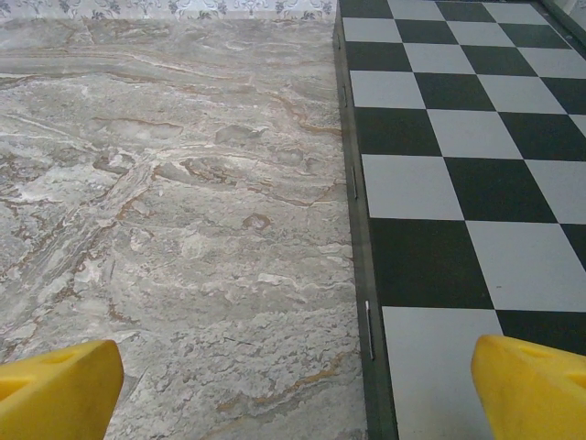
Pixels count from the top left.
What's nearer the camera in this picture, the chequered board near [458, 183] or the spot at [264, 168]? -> The chequered board near [458, 183]
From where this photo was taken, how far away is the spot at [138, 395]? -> 0.142 m
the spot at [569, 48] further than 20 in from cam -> No
